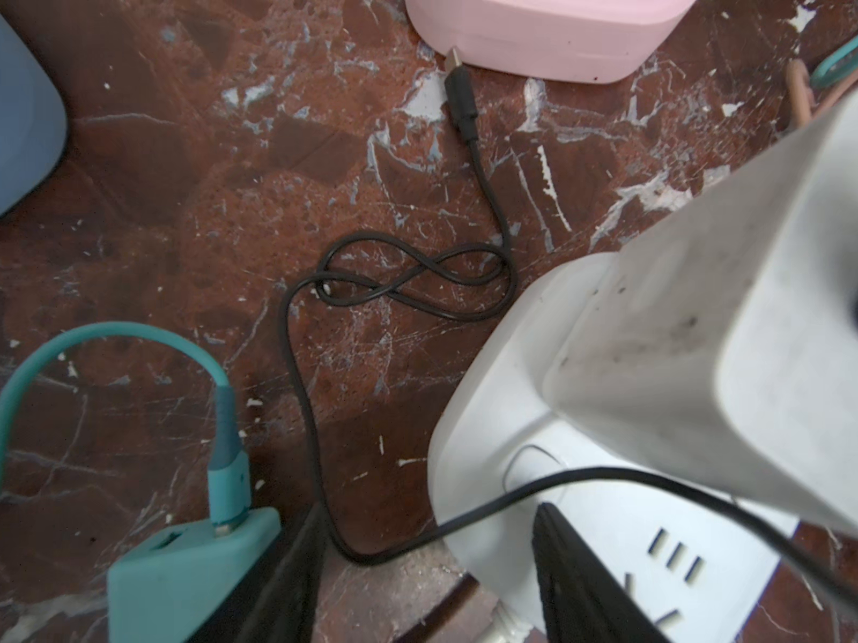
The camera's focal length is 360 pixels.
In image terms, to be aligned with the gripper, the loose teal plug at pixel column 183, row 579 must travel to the right.
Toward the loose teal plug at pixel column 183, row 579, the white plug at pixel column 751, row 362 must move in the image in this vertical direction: down.
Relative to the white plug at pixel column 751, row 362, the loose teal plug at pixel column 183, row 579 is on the left in the image.
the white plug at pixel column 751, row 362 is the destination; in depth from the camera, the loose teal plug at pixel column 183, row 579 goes closer
